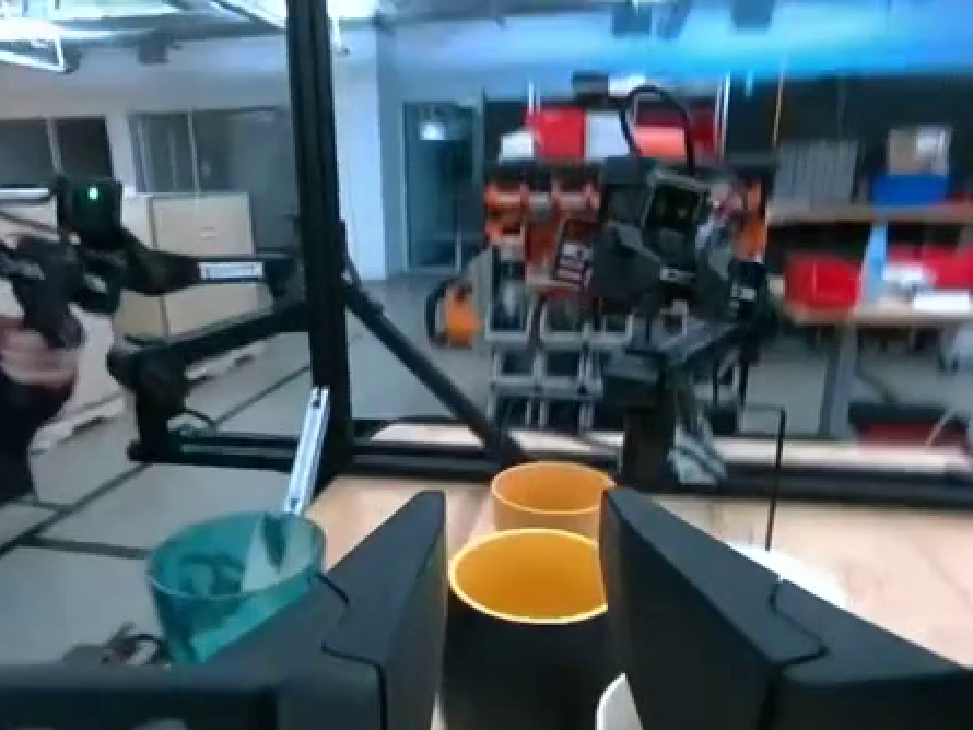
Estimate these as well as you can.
Input: If you want to line up with the cup at <239, 564>, is it a left or a right move?
Options: right | left
Output: left
Input: If we only count the gripper's forward direction, how far is the cup at <239, 564> from the fingertips?
Options: 62.0 centimeters | 22.8 centimeters | 37.6 centimeters | 13.8 centimeters
Output: 22.8 centimeters
Input: Looking at the wrist camera feed, what's the up/down separation between the cup at <239, 564> and the gripper's pointing line?
Options: down: 16.3 centimeters | up: 16.3 centimeters
Output: down: 16.3 centimeters
